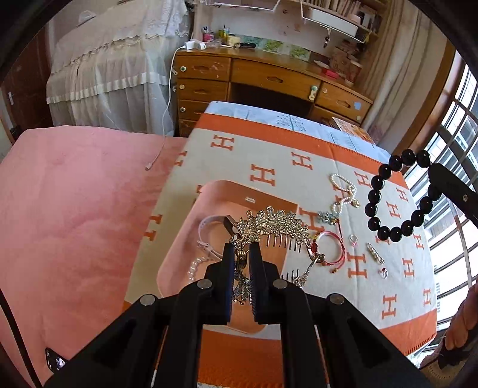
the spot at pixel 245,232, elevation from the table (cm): 12.9
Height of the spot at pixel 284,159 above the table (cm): 0.0
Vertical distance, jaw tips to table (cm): 11.5
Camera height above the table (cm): 24.2
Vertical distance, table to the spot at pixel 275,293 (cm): 16.0
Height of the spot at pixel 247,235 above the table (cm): 12.8
